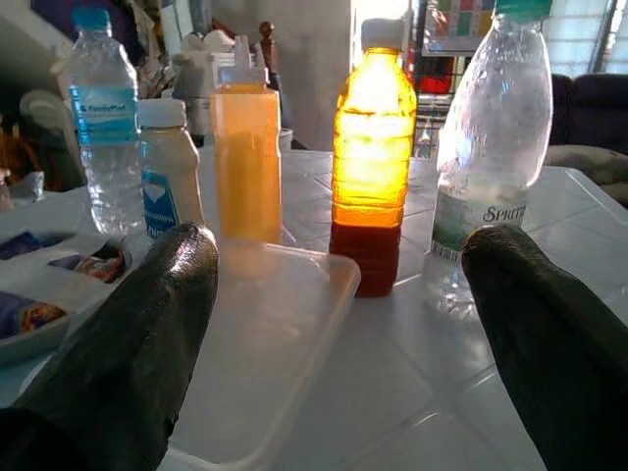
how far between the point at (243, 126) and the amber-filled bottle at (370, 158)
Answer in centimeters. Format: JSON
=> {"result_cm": 10.4}
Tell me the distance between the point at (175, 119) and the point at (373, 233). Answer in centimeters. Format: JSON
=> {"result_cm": 19.1}
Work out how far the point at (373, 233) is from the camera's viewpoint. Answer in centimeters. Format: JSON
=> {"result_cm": 31.3}
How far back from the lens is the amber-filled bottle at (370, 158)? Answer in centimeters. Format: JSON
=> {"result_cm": 29.4}
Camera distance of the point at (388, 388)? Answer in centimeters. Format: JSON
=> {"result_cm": 22.8}
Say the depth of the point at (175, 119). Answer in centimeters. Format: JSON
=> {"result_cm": 33.6}
